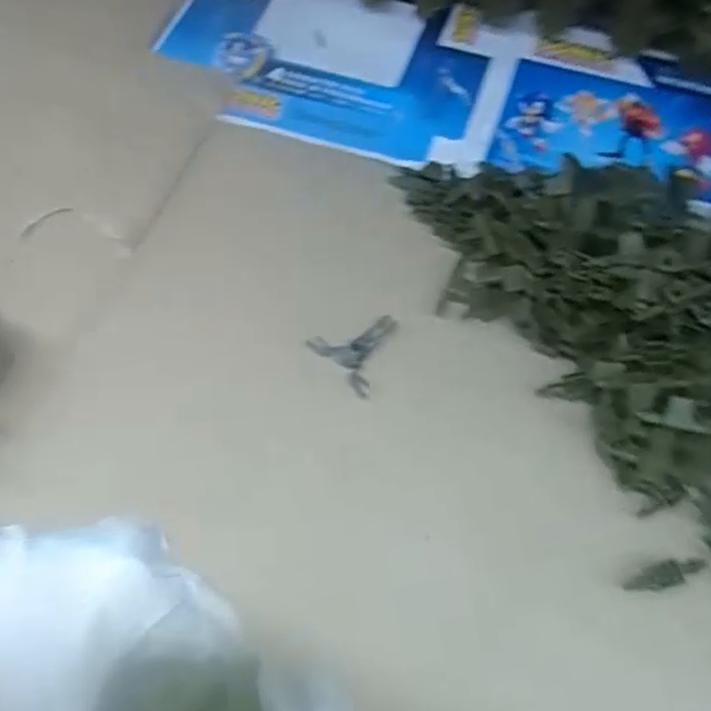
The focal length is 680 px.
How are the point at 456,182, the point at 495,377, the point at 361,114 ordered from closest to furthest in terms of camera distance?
1. the point at 495,377
2. the point at 456,182
3. the point at 361,114

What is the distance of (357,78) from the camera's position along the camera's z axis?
0.79 metres

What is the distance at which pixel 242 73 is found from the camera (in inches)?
31.10

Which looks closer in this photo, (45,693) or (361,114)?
(45,693)

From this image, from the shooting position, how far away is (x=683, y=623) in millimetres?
522

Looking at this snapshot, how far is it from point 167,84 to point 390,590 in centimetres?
63.2

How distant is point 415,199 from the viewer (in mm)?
705

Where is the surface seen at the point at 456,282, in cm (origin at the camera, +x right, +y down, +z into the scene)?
(9.8, -7.1, 66.3)

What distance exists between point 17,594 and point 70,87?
735 millimetres

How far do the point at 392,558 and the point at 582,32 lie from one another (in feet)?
2.11

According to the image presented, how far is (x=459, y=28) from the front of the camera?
0.82 meters

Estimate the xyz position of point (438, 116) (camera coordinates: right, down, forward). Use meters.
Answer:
(0.093, -0.268, 0.765)

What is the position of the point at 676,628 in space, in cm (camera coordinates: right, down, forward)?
(24.5, 20.8, 52.1)

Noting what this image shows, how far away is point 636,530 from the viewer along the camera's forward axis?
0.55 metres

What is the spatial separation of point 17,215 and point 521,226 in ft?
1.67

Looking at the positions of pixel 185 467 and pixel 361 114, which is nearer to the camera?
pixel 185 467

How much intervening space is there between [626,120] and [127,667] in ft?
2.54

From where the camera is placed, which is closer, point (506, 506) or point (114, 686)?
point (114, 686)

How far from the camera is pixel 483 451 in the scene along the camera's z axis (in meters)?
0.60

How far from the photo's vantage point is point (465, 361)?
632 millimetres

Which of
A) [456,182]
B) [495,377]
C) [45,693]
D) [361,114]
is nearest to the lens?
[45,693]

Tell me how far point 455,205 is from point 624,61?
0.32m

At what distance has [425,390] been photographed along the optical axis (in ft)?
2.05
